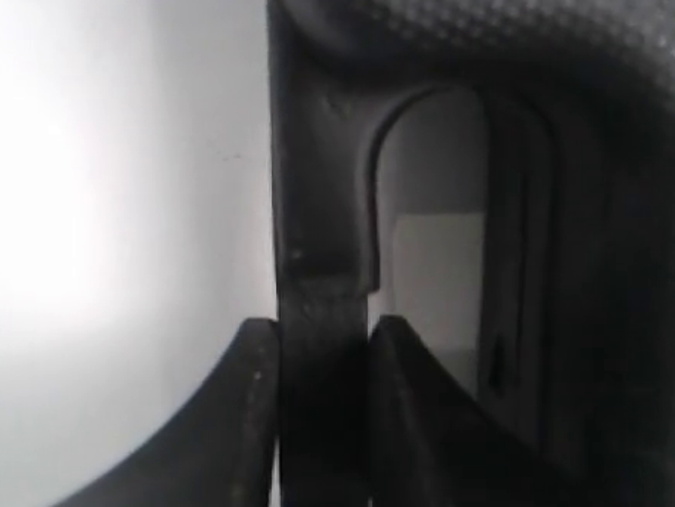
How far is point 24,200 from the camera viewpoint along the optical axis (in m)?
0.14

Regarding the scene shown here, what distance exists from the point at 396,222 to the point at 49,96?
0.233ft

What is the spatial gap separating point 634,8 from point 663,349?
42mm

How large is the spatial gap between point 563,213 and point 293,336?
4.3 cm

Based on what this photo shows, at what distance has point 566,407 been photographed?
0.11 m

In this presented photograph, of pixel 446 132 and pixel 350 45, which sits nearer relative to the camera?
pixel 350 45

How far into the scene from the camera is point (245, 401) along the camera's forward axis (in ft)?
0.29

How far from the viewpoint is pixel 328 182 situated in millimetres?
101

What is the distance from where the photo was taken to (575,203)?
0.336ft

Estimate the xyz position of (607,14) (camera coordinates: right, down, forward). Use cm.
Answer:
(3.0, -2.6, 8.0)

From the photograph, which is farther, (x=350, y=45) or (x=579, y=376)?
(x=579, y=376)

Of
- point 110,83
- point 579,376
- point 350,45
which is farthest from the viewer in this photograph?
point 110,83

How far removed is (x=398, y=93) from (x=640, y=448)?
2.20 inches

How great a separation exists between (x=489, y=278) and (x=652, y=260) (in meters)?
0.05

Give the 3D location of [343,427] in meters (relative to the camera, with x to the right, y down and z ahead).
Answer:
(0.001, 0.027, 0.113)

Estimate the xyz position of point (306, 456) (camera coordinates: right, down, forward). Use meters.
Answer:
(-0.005, 0.031, 0.113)

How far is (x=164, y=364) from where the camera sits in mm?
155

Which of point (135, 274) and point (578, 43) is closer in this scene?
point (578, 43)

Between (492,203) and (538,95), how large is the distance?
0.05 m

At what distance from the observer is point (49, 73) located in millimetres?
133

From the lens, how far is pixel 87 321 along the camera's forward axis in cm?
14.9

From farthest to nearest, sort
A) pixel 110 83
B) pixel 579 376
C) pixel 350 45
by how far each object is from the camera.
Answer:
1. pixel 110 83
2. pixel 579 376
3. pixel 350 45

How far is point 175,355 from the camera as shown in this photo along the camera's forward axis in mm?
154
